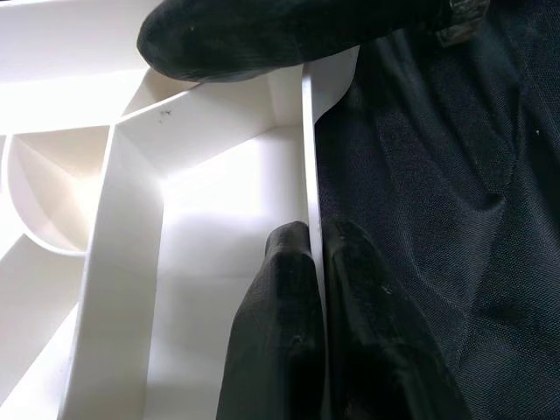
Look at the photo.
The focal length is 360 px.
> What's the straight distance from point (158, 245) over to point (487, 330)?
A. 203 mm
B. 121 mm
B.
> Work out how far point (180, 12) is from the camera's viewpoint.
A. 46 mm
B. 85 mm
B.
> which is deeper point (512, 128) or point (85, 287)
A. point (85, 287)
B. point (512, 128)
B.
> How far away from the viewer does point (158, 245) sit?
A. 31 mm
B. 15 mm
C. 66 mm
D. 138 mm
D.
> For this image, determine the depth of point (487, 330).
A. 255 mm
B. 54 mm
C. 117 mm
C.
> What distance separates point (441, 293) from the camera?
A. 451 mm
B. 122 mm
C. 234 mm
B.
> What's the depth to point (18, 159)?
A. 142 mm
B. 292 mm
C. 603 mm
A.
